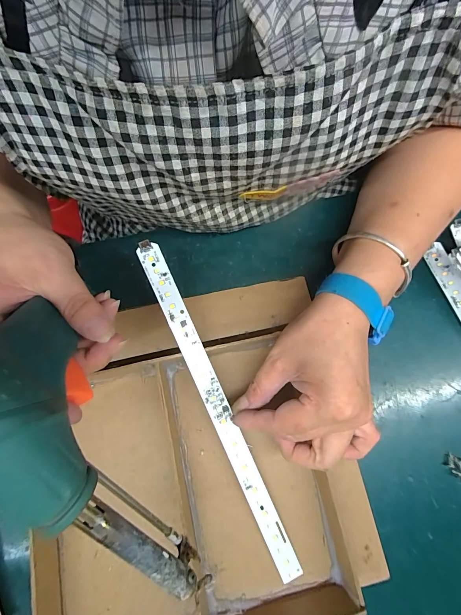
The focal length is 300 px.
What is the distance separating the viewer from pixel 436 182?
23.5 centimetres

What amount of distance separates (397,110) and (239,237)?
0.534 ft

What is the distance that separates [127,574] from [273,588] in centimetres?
11.5

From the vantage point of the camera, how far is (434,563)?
251 millimetres

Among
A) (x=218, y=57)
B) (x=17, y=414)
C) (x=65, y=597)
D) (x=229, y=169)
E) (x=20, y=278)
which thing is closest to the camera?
(x=17, y=414)

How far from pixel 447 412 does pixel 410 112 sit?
25.1cm

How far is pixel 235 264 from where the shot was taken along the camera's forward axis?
0.301m

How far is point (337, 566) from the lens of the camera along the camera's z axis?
0.241 metres

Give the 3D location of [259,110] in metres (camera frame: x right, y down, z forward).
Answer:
(0.015, -0.103, 0.158)

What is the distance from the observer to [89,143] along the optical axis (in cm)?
17.4

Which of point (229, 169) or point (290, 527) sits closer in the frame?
point (229, 169)

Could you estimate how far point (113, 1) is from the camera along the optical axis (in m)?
0.120

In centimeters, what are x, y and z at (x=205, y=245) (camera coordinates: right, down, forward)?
(-2.5, -6.1, 30.4)

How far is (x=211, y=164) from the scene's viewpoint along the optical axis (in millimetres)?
186

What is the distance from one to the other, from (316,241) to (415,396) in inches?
6.79

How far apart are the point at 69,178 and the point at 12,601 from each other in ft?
1.035

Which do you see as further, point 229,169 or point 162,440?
point 162,440

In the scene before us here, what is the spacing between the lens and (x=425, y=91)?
0.556 feet

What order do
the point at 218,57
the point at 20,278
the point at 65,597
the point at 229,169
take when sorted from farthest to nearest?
the point at 65,597
the point at 229,169
the point at 20,278
the point at 218,57

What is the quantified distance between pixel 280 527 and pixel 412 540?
11.4 cm

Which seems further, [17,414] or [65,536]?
[65,536]

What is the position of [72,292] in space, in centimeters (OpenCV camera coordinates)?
(-9.1, -0.9, 17.4)

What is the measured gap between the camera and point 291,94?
15.1 cm
